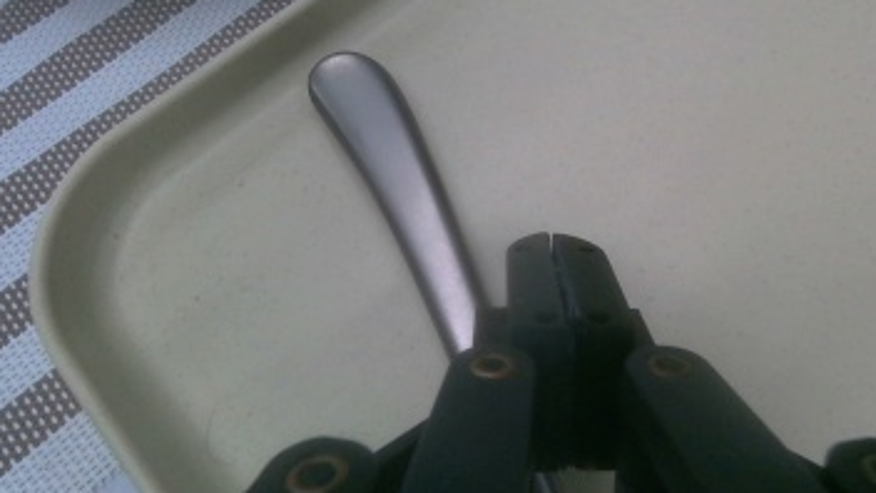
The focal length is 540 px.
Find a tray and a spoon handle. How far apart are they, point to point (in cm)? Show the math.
Tray: at (120, 322), depth ≈ 11.1 cm
Spoon handle: at (394, 183), depth ≈ 11.9 cm
Offset in the image plane ≈ 6.3 cm
Depth offset = 11.9 − 11.1 = 0.8 cm
Distance = √(offset in the image plane² + depth offset²) = √(6.3² + 0.8²) = 6.4 cm
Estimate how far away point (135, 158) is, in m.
0.116
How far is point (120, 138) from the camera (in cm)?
11.2
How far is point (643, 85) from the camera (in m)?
0.129
